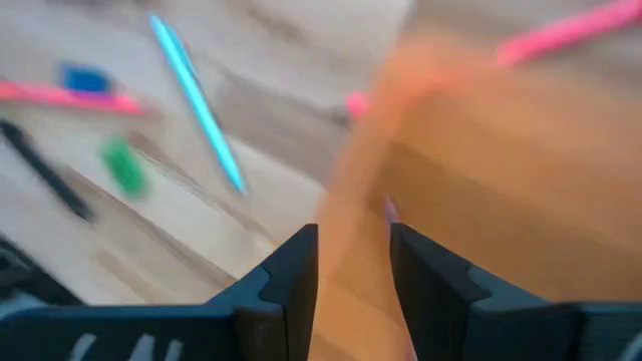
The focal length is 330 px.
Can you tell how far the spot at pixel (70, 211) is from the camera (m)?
That's 0.27 m.
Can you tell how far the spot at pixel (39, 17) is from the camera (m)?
That's 0.28 m.
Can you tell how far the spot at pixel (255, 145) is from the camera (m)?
That's 0.22 m.
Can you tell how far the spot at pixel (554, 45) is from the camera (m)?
That's 0.17 m.
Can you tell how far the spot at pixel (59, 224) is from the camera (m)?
That's 0.28 m.
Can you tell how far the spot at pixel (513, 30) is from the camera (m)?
That's 0.18 m.
